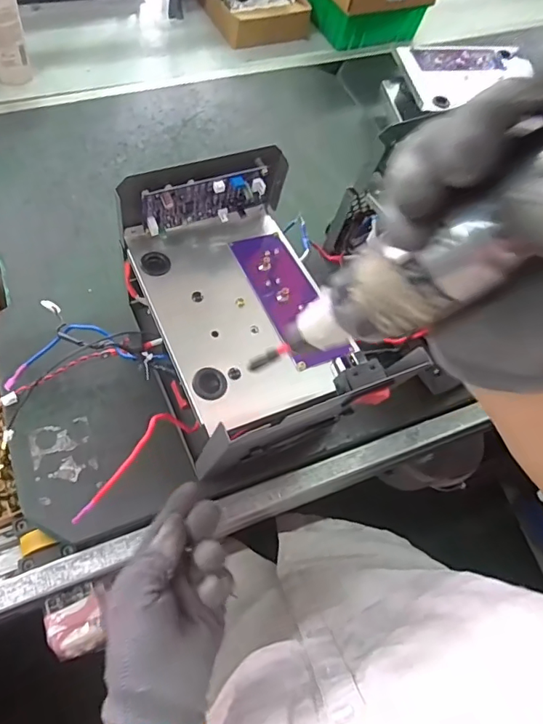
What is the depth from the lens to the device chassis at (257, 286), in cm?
40.1
